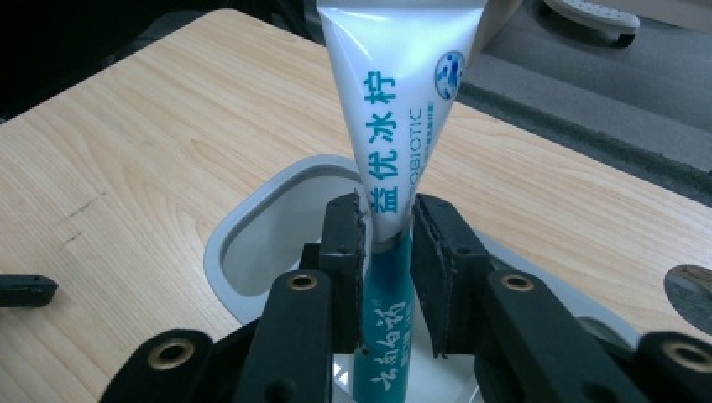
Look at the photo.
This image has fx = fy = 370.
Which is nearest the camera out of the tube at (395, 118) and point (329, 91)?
The tube at (395, 118).
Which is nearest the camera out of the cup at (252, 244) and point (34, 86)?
The cup at (252, 244).
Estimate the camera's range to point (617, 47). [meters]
Around 1.435 m.
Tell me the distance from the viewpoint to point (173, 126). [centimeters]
Around 33.2 cm.
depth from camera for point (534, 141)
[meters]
Around 0.321 m.
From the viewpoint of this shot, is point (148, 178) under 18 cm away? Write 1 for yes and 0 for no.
0
